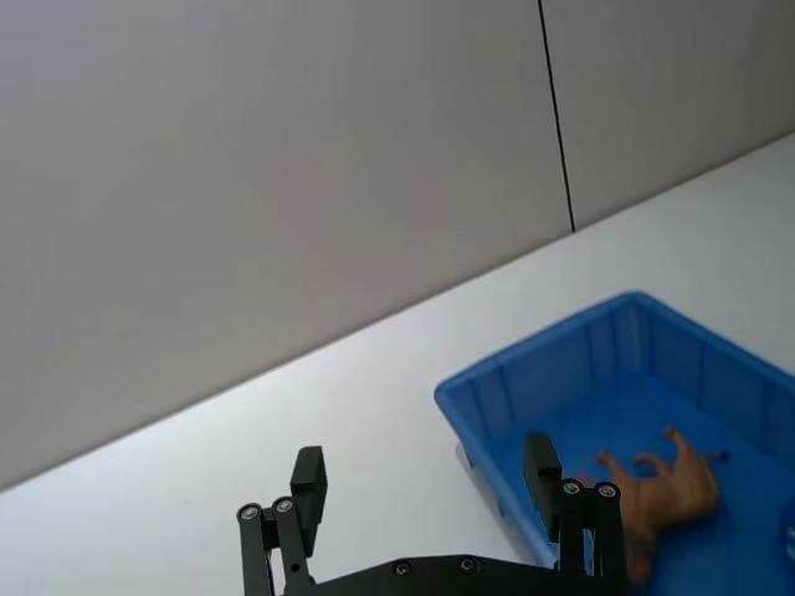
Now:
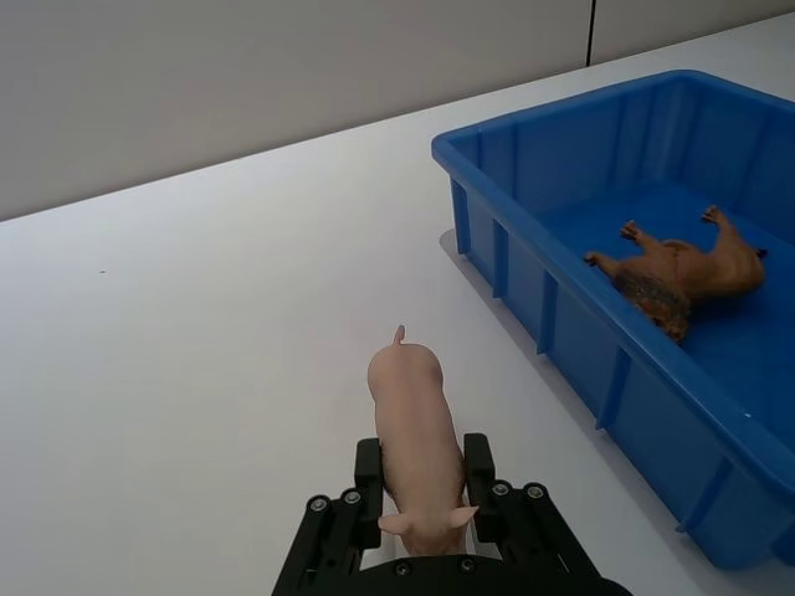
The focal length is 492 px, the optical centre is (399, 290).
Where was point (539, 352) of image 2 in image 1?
hidden
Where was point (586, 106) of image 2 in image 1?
[556, 339]
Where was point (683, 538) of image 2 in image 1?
out of view
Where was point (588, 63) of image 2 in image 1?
[573, 229]
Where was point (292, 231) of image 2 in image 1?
[335, 447]
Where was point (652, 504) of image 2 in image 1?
out of view
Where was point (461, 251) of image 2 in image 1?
[472, 464]
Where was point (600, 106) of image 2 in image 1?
[568, 336]
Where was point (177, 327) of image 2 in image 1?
hidden
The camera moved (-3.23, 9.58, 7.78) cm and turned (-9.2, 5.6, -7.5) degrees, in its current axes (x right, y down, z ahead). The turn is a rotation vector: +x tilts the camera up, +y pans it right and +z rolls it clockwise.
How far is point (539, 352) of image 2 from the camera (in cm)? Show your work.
Same point in image 1: hidden, so can't triangulate
Depth by eye ≈ 23.0 cm
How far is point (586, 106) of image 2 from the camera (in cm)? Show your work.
Same point in image 1: (556, 339)
Lens distortion: small
With the camera's turn undone = (556, 339) rotated by (9.2, -5.6, 7.5) degrees = (501, 276)
Disparity in y = 276 − 106 = 170 px
Pixels from centre = 276 − 290 = -14 px
Depth = (focal length × move down − pixels from centre × move ahead) ÷ disparity = (492 × 9.58 − (-14) × 7.78) ÷ 170 = (4713.36 − (-108.92)) ÷ 170 = 4822.28 ÷ 170 = 28.4 cm
